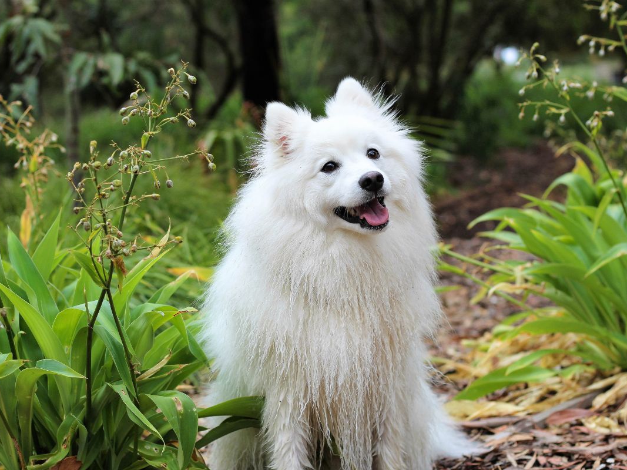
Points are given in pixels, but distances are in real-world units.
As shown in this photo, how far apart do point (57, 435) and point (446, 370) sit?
2609 millimetres

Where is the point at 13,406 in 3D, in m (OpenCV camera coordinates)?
(-0.99, 0.56, 2.23)

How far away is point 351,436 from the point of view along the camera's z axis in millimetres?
2521

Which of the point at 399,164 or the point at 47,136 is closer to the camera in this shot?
the point at 399,164

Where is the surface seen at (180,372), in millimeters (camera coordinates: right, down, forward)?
(-508, 528, 2577)

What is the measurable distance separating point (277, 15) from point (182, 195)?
13.9ft

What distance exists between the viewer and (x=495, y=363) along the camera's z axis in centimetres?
410

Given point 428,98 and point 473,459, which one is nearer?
point 473,459

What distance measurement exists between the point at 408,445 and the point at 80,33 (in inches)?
337

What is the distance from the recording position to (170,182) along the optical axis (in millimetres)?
1826

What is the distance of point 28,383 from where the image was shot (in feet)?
7.03

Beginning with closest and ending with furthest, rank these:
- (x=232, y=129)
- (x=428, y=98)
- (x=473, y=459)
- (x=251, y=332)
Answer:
(x=251, y=332) → (x=473, y=459) → (x=232, y=129) → (x=428, y=98)

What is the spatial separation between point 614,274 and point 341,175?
5.65 feet

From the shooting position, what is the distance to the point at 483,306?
5.28m

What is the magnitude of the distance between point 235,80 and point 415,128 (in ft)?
22.5

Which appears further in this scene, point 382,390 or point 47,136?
point 47,136

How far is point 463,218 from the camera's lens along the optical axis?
25.1 ft

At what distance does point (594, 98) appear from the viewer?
43.5ft

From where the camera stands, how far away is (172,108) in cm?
850

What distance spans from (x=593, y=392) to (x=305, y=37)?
10462mm

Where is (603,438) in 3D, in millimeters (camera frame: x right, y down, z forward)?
(1314, 924, 3021)

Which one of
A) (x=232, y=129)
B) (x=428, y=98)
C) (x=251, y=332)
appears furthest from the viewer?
(x=428, y=98)

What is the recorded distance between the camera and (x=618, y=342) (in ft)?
10.7
